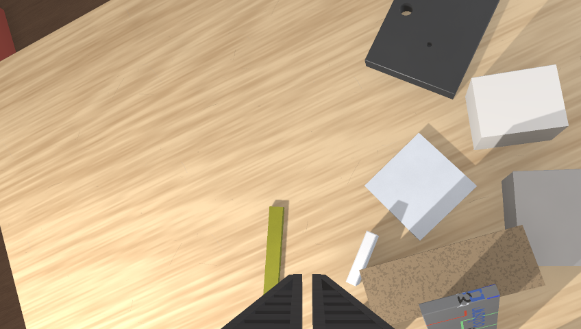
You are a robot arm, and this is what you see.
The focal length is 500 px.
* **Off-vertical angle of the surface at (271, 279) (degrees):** 90
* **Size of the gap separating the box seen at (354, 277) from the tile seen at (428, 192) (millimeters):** 25
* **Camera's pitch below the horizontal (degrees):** 73
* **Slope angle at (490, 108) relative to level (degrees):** 0
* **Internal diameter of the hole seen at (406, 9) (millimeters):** 13
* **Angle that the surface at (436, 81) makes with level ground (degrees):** 1
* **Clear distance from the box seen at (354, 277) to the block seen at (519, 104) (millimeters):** 123
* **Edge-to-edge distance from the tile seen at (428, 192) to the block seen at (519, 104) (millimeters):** 25
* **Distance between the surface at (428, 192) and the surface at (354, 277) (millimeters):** 108
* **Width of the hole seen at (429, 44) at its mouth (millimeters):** 5
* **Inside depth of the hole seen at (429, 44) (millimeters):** 7
